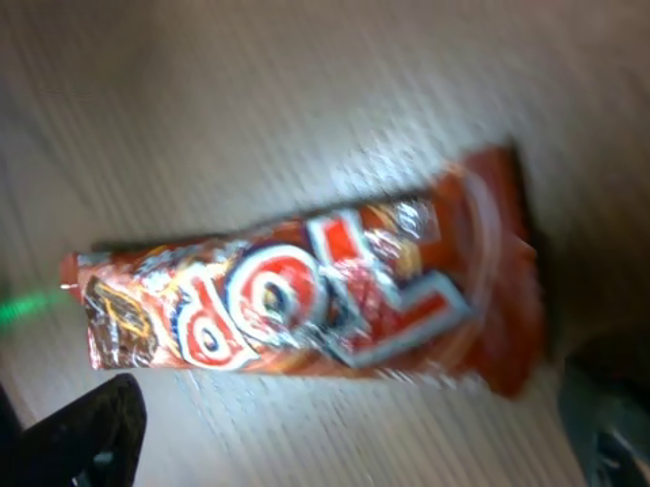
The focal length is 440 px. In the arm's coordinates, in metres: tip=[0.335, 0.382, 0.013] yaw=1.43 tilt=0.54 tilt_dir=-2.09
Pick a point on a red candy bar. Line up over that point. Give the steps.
Red candy bar: at (308, 305)
Where the gripper would land: (361, 383)
Error right in the image ~ -0.014 m
Error up in the image ~ 0.017 m
Image right, in the arm's axes = (cos(yaw), sin(yaw)) = (cos(1.43), sin(1.43)) = (0.140, 0.990)
Image up, in the arm's axes = (-sin(yaw), cos(yaw)) = (-0.990, 0.140)
Move = error right * image right + error up * image up = -0.014 * (0.140, 0.990) + 0.017 * (-0.990, 0.140) = (-0.019, -0.011) m
Target = tip + move = (0.335, 0.382) + (-0.019, -0.011) = (0.316, 0.371) m
Length of the move = sqrt((-0.019)**2 + (-0.011)**2) = 0.022 m
Lined up before moving (within 0.02 m)? 0.022 >= 0.02, so no
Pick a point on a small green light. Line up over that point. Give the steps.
Small green light: at (15, 311)
Where the gripper would land: (361, 383)
Error right in the image ~ -0.220 m
Error up in the image ~ -0.036 m (measured in the arm's xy plane; from this camera angle, the point appears above the landing spot)
Image right, in the arm's axes = (cos(yaw), sin(yaw)) = (cos(1.43), sin(1.43)) = (0.140, 0.990)
Image up, in the arm's axes = (-sin(yaw), cos(yaw)) = (-0.990, 0.140)
Move = error right * image right + error up * image up = -0.220 * (0.140, 0.990) + (-0.036) * (-0.990, 0.140) = (0.005, -0.223) m
Target = tip + move = (0.335, 0.382) + (0.005, -0.223) = (0.340, 0.159) m
Length of the move = sqrt(0.005**2 + (-0.223)**2) = 0.223 m
Lined up before moving (within 0.02 m)? 0.223 >= 0.02, so no
